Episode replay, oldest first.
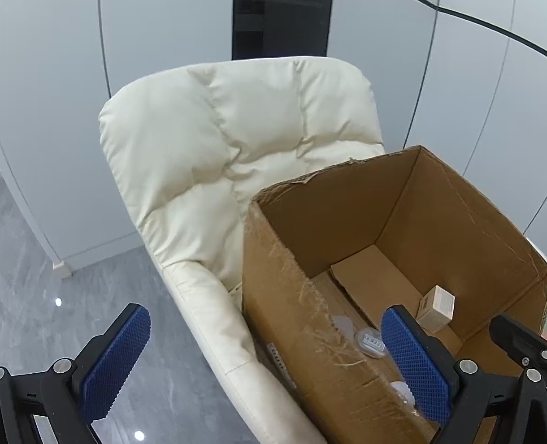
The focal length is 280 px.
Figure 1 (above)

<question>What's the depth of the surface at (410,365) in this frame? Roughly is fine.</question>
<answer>78 millimeters</answer>
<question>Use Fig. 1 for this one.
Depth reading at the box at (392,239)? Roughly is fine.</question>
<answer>461 millimeters</answer>
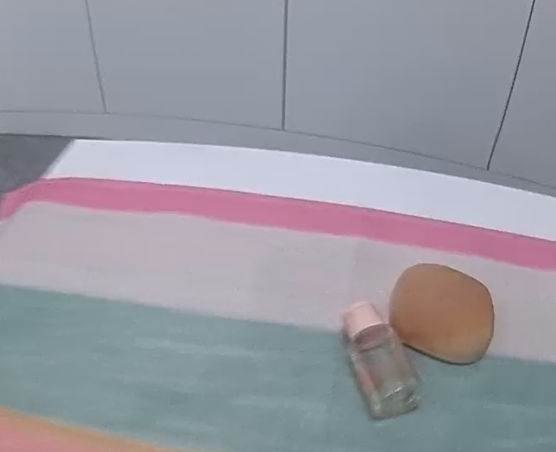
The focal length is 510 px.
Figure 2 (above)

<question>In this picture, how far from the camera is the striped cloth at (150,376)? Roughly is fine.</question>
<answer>255 millimeters</answer>
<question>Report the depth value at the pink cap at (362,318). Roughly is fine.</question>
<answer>263 millimeters</answer>
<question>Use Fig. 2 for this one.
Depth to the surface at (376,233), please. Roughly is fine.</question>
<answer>343 millimeters</answer>
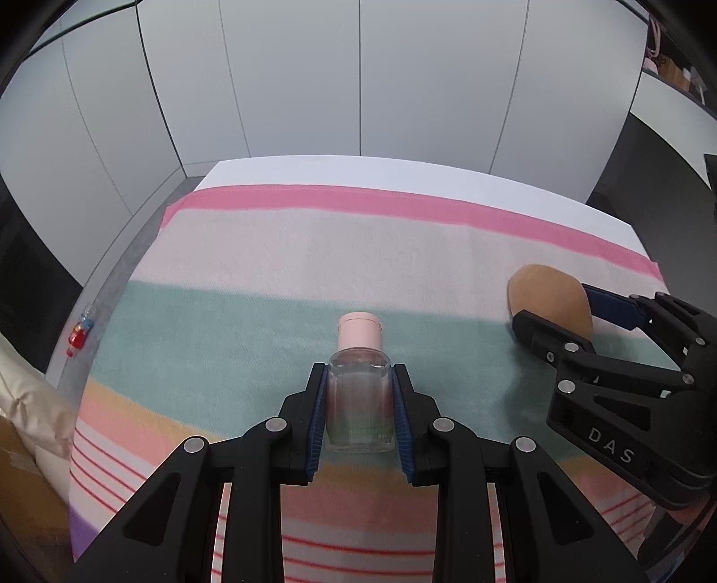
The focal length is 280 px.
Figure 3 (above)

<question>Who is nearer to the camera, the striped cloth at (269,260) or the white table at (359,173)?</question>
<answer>The striped cloth</answer>
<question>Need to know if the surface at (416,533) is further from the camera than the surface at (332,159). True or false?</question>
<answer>False</answer>
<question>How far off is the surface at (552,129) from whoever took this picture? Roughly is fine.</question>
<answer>584 millimeters</answer>
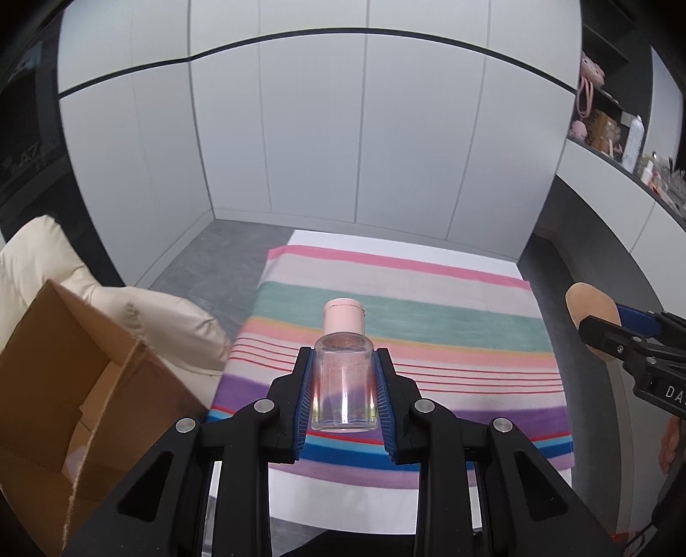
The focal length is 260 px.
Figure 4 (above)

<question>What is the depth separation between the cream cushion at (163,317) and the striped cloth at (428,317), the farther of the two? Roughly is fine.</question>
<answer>94 millimeters</answer>
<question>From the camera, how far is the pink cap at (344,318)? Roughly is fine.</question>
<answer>118 millimeters</answer>
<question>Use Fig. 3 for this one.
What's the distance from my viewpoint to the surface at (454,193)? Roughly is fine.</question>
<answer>214 millimeters</answer>
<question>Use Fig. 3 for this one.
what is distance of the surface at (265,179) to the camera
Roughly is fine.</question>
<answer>229 millimeters</answer>
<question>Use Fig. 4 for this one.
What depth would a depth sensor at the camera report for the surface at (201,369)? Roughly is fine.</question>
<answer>374 millimeters</answer>
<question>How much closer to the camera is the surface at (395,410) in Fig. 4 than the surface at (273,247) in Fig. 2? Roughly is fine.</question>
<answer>256 millimeters</answer>
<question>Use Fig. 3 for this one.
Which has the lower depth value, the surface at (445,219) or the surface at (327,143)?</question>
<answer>The surface at (445,219)</answer>
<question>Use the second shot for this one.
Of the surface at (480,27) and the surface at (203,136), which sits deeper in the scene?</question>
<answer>The surface at (203,136)</answer>
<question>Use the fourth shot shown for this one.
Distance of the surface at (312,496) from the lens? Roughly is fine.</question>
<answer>231 millimeters</answer>
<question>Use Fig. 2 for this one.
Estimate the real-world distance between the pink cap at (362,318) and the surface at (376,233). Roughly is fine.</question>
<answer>95 millimeters</answer>
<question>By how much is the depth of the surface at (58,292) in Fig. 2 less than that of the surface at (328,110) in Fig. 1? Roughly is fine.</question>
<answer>169 millimeters</answer>
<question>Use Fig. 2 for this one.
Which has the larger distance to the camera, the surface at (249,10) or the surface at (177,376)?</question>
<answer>The surface at (249,10)</answer>
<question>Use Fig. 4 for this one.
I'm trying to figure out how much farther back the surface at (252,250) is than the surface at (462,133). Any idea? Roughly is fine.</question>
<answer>421 millimeters</answer>
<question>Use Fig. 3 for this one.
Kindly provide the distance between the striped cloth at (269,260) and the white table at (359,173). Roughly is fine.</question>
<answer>120 millimeters</answer>
